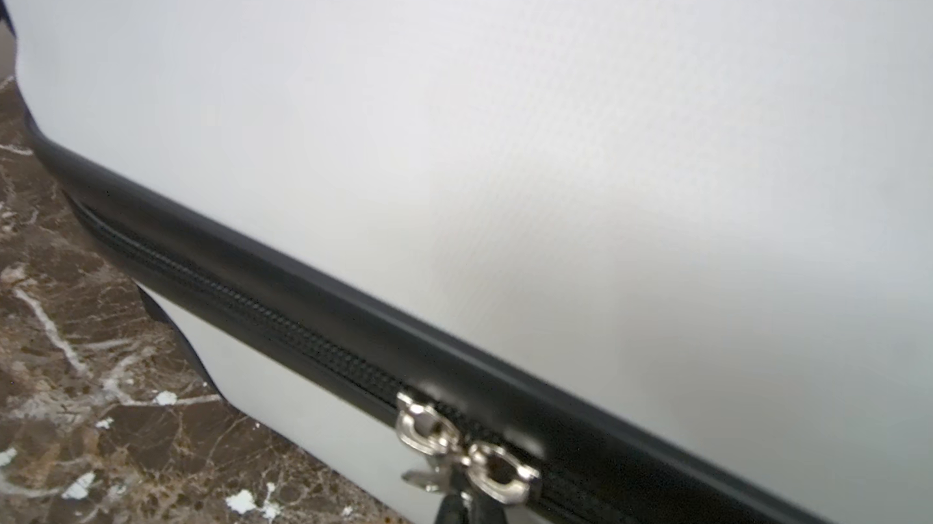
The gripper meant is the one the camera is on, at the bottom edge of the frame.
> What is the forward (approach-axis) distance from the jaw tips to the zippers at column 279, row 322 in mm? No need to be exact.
14 millimeters
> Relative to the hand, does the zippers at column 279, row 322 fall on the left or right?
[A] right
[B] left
[B] left
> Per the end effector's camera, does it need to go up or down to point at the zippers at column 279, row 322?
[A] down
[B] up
[B] up
